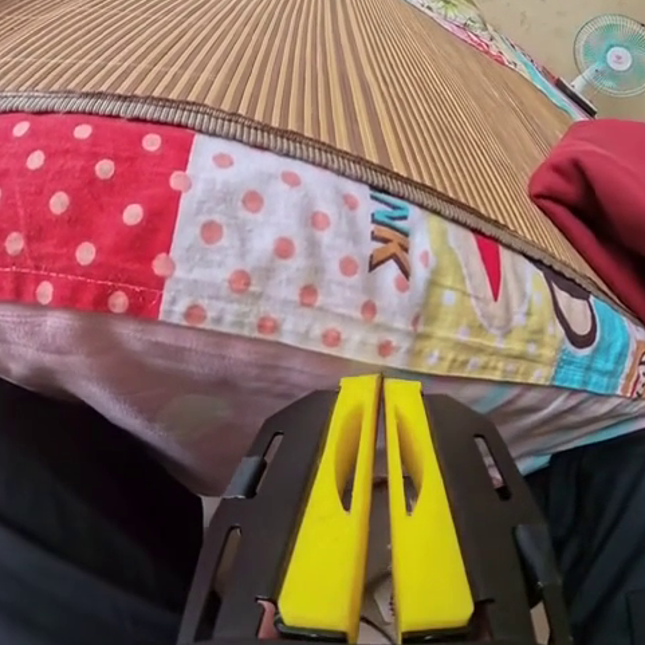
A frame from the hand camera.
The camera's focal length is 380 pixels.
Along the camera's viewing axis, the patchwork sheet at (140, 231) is 6.2 in out.
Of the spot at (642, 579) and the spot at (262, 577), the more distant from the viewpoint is the spot at (642, 579).
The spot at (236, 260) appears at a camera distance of 6.9 in.
